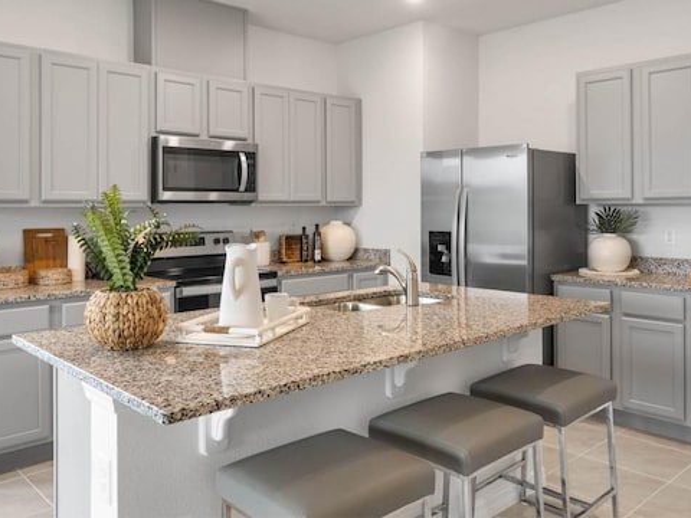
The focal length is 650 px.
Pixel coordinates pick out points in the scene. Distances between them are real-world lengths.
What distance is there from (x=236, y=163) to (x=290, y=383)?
306 cm

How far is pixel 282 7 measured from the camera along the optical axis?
14.7 ft

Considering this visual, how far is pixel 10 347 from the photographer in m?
3.27

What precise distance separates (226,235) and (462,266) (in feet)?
5.58

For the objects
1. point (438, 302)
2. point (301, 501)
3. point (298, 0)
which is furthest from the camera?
point (298, 0)

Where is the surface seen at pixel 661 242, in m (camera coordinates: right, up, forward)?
(2.04, 0.11, 4.14)

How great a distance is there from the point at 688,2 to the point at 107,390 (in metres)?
4.14

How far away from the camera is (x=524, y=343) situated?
2889mm

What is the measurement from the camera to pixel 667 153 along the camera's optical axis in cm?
377

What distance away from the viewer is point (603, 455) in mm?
3383

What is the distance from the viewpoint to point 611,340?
3840mm

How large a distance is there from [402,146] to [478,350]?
2589 millimetres

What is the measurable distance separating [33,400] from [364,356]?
234cm

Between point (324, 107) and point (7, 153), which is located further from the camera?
point (324, 107)

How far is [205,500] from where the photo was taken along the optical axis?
181 cm

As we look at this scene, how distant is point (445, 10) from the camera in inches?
179

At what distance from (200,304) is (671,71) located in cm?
311

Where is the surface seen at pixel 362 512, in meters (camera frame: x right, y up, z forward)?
(0.04, -0.59, 1.51)

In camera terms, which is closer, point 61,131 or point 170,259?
point 61,131

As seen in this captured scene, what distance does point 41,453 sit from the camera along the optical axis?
342 cm

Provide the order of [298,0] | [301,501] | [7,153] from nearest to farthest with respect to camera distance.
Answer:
[301,501], [7,153], [298,0]

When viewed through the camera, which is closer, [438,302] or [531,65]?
[438,302]

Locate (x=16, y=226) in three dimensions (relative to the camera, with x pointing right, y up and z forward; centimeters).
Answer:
(-191, 19, 381)
